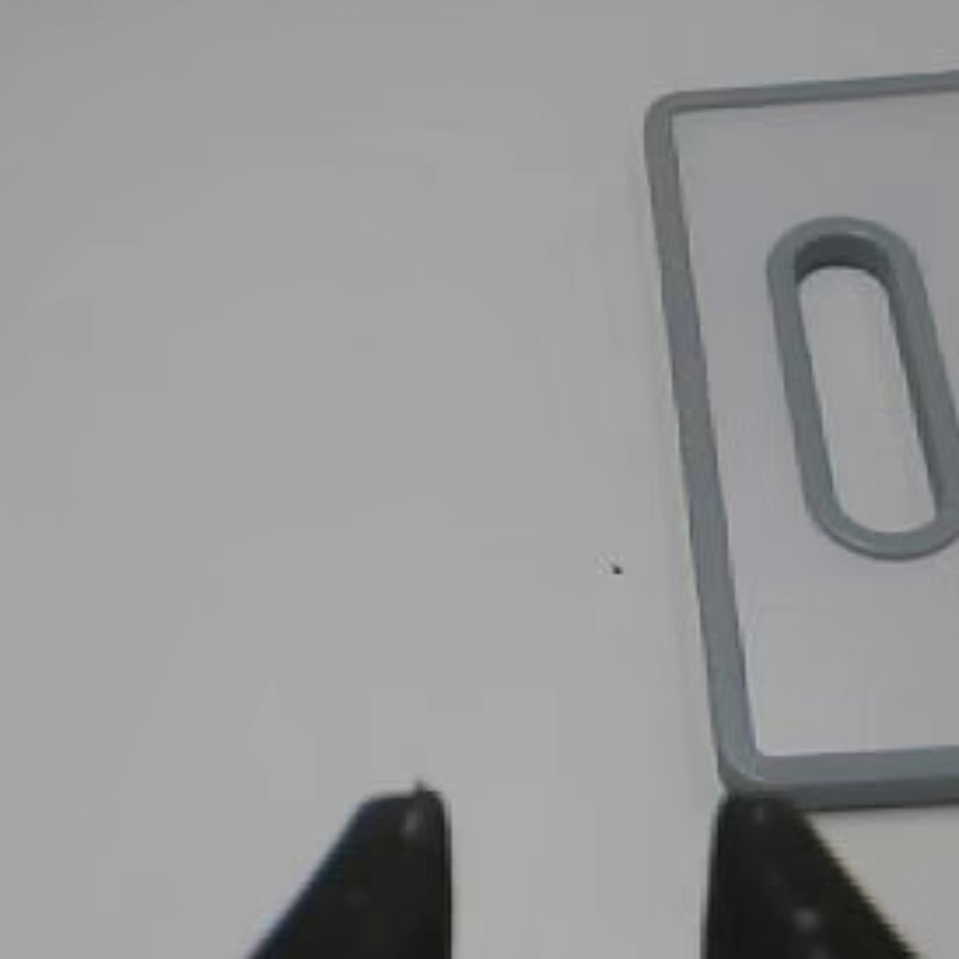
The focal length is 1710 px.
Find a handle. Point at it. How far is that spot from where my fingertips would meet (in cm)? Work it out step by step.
Where the fingertips would meet: pixel (579, 934), depth ≈ 12.0 cm
Handle: pixel (831, 243), depth ≈ 46.4 cm
Forward = object depth - fingertip depth = 46.4 - 12.0 = 34.4 cm
Right of the fingertips ≈ 7.5 cm
Down from the fingertips ≈ -9.4 cm
Distance = √(forward² + right² + down²) = √(34.4² + 7.5² + (-9.4)²) = 36.4 cm
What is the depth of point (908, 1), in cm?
53.0
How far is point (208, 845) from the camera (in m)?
0.370
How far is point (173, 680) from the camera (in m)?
0.397
